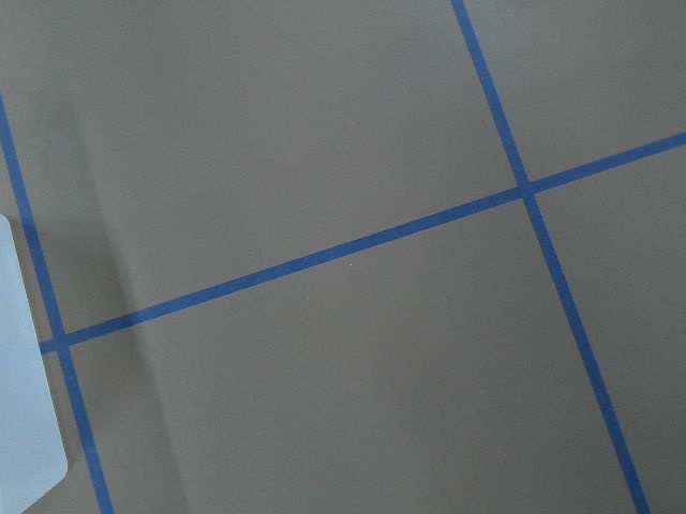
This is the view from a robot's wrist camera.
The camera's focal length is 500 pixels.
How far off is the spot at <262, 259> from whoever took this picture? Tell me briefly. Looking through the camera, the spot at <262, 259> is about 16.1 in away.
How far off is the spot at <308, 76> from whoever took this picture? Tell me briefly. Looking through the camera, the spot at <308, 76> is about 16.6 in away.
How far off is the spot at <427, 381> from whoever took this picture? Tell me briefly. Looking through the camera, the spot at <427, 381> is about 15.7 in away.
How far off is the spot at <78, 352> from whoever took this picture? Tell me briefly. Looking through the camera, the spot at <78, 352> is about 15.8 in away.
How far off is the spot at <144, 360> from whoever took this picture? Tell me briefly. Looking through the camera, the spot at <144, 360> is about 15.8 in away.
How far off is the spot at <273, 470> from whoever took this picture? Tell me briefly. Looking through the camera, the spot at <273, 470> is about 15.5 in away.
